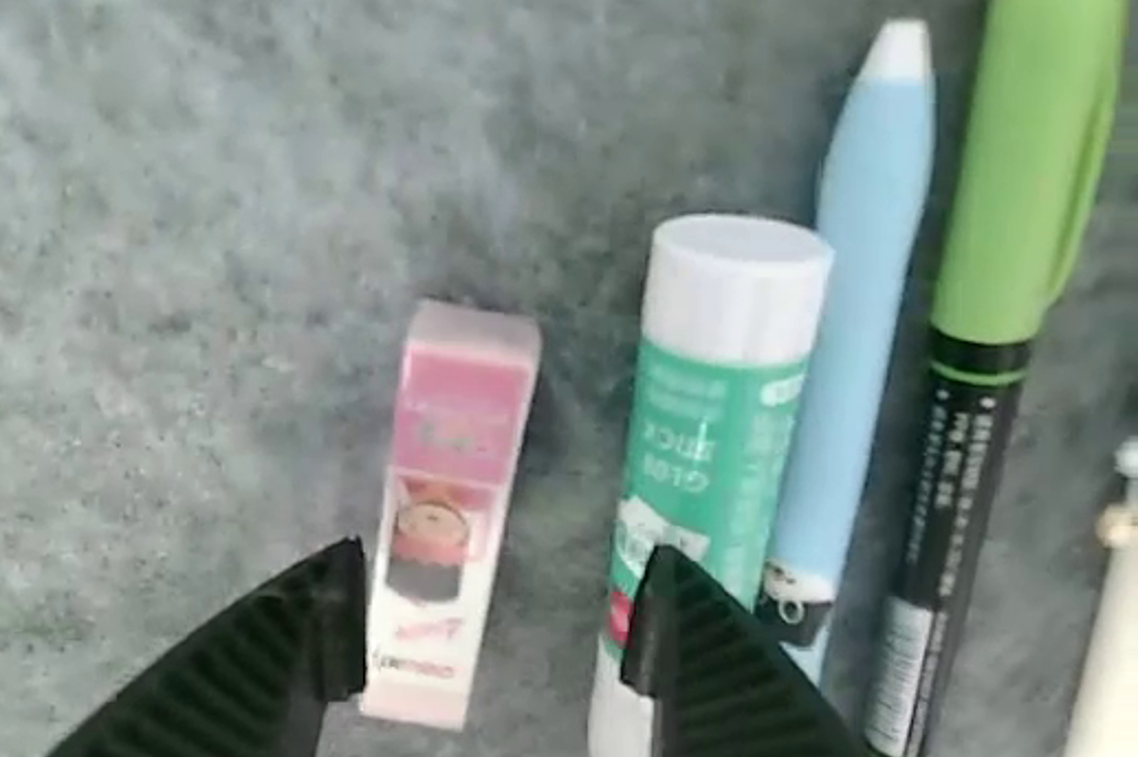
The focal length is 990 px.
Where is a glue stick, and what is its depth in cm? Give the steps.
Pixel: (698, 465)
Edge pixels: (619, 496), (776, 518)
Span in pixels = sqrt((776 - 619)**2 + (518 - 496)**2) = 159 px
Physical span ~ 2.1 cm
Depth = focal length * physical span / span in pixels = 990 * 2.1 / 159 = 13.1 cm
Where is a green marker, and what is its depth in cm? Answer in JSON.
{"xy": [985, 267], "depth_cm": 11.6}
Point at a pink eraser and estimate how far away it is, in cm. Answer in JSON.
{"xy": [445, 509], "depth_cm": 12.8}
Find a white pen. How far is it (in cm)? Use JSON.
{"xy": [1106, 729], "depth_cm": 15.1}
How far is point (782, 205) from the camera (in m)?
0.12
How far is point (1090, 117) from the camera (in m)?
0.11
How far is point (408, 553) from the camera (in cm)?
13.2
